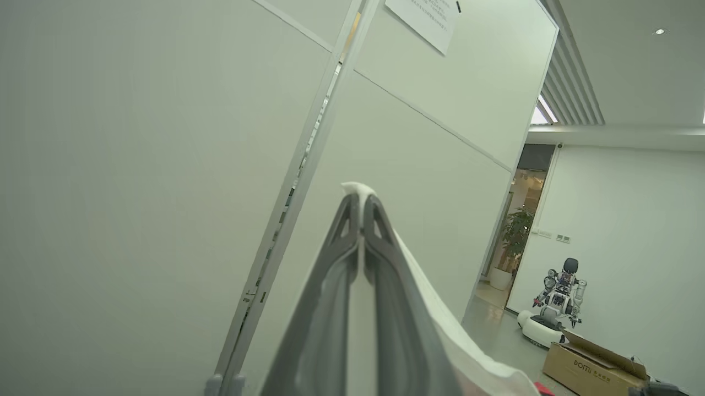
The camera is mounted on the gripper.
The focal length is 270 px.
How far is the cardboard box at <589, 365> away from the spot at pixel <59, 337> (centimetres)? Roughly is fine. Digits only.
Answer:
321
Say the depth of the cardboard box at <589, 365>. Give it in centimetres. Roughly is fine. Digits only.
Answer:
208
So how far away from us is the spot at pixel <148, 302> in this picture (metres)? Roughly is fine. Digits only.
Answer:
0.65
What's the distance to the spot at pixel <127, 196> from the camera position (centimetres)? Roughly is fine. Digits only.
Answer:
60
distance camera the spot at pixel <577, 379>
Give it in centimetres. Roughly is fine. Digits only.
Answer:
211
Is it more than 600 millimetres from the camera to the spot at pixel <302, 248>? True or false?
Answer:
true
